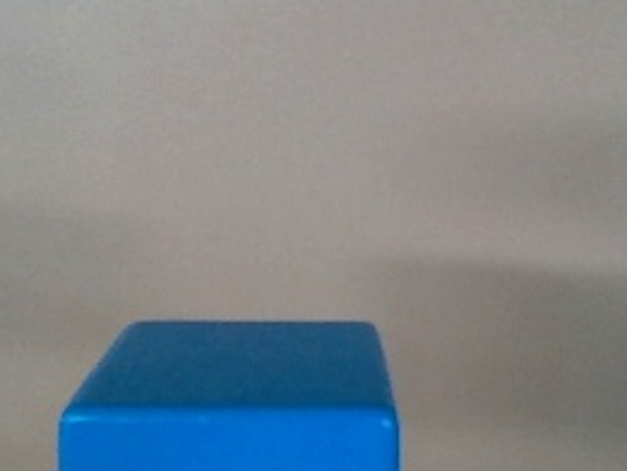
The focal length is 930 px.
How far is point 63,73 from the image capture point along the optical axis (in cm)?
33.2

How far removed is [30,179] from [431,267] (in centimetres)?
15.1

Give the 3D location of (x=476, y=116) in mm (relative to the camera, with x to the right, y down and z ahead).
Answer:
(55, -41, 315)

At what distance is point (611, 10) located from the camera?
0.30 meters

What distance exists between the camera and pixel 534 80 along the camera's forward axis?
0.31 metres

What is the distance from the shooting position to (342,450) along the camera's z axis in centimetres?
13.2

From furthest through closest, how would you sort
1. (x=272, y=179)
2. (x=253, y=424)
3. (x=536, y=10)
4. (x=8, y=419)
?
1. (x=8, y=419)
2. (x=272, y=179)
3. (x=536, y=10)
4. (x=253, y=424)

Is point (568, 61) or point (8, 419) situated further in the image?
point (8, 419)

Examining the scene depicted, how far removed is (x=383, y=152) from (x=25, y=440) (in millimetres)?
184

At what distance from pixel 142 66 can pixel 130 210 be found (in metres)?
0.05

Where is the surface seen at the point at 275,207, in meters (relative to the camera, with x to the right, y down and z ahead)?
(-0.014, -0.010, 0.333)

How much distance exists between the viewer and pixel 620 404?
1.094 ft

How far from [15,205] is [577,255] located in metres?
0.20

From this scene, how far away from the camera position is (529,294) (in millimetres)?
328

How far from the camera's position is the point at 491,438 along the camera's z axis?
34.4 cm

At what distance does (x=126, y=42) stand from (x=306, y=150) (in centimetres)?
7.4

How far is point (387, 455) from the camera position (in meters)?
0.13

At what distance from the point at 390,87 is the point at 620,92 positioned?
3.01 inches

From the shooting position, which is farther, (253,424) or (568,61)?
(568,61)

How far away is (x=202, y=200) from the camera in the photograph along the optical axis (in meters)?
0.34

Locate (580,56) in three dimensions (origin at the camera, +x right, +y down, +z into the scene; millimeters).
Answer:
(88, -59, 306)

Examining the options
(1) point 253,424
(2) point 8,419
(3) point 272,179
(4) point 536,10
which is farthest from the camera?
(2) point 8,419

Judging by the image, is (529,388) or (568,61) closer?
(568,61)
